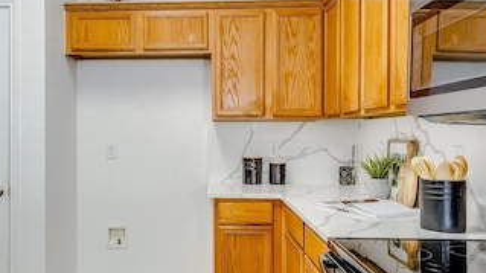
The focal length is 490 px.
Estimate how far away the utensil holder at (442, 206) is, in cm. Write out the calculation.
Endpoints: (442, 179), (442, 232)
Physical size ≈ 19.0 cm
Size in the image = 232 - 179 = 53 px
Distance from the camera = focal length · physical size / size in the image = 490 · 19.0 / 53 = 175.7 cm
